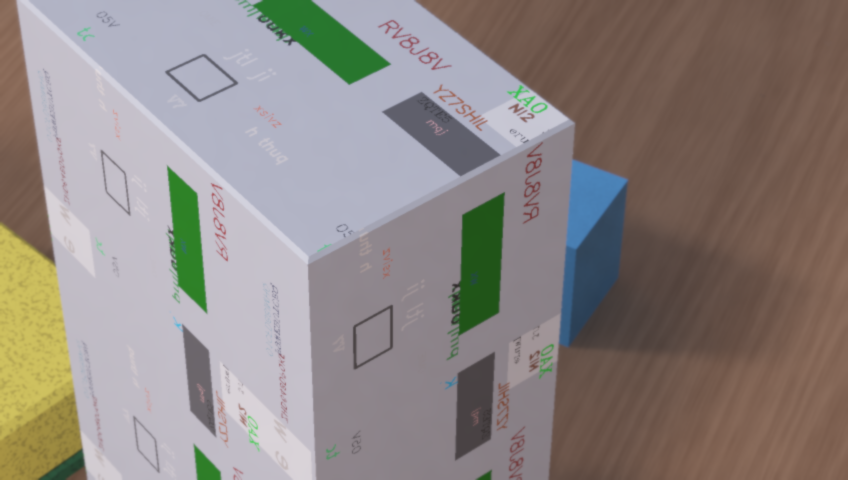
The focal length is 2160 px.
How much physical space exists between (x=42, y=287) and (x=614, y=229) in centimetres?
15.5

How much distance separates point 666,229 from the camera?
627mm

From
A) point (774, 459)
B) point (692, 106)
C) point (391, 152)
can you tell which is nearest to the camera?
point (391, 152)

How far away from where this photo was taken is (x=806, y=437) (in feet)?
1.864

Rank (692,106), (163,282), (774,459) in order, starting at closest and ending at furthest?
(163,282) → (774,459) → (692,106)

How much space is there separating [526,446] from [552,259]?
51 millimetres

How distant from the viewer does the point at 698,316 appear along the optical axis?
23.65 inches

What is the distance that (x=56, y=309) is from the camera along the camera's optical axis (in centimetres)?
55.6

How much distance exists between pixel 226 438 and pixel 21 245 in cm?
16.4

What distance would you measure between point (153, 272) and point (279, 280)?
0.054 metres

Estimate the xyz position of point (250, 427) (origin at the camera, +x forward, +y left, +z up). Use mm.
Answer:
(416, 33, -36)

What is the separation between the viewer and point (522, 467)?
1.470 feet

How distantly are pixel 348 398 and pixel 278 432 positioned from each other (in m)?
0.020

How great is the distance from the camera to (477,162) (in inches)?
15.01

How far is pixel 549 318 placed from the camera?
422 millimetres

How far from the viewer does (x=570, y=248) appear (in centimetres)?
56.7

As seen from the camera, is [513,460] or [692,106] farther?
[692,106]

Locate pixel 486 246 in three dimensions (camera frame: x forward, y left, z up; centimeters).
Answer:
(39.4, -1.1, -0.1)

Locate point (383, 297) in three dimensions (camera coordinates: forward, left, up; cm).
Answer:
(38.2, 0.7, -1.0)

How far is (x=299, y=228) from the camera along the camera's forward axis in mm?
368

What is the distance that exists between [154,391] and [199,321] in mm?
43

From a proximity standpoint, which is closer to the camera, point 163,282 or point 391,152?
point 391,152
